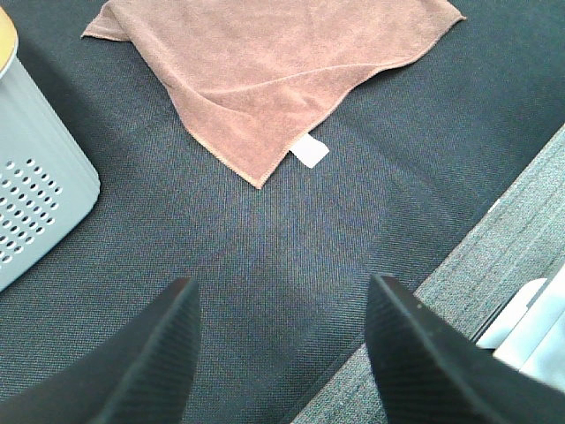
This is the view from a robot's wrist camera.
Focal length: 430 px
Query: The spot at pixel 266,240 — depth (cm)? Reply in plain English.
Result: It's roughly 37.7 centimetres from the lens.
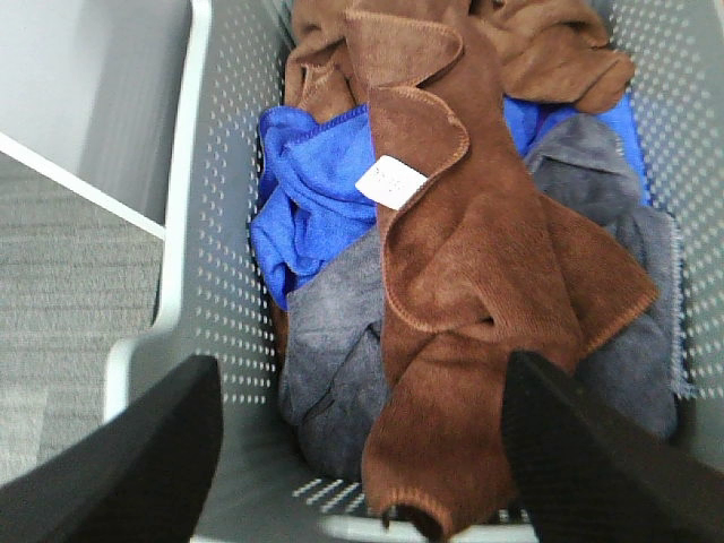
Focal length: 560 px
Query: The spot at pixel 102,253 — depth (cm)? Reply in plain English.
Result: It's roughly 125.0 centimetres from the lens.
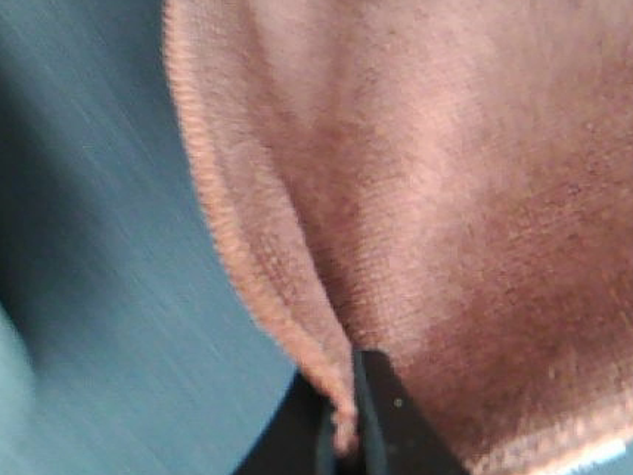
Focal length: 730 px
Query: The spot at pixel 357,185 — depth (cm)? Reply in plain English.
Result: It's roughly 19.6 centimetres from the lens.
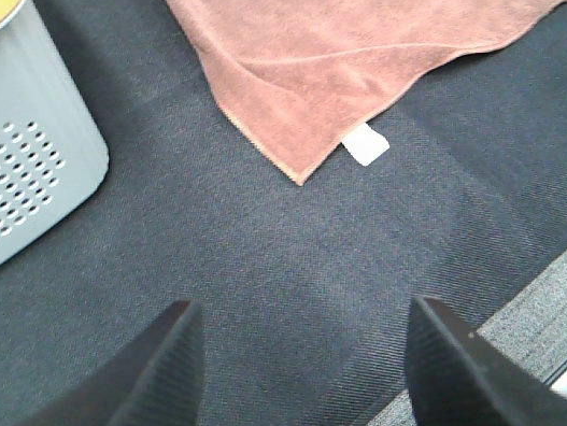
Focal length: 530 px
Query: The spot at pixel 117,55 — depth (cm)? Reply in plain English.
Result: It's roughly 47.0 centimetres from the lens.
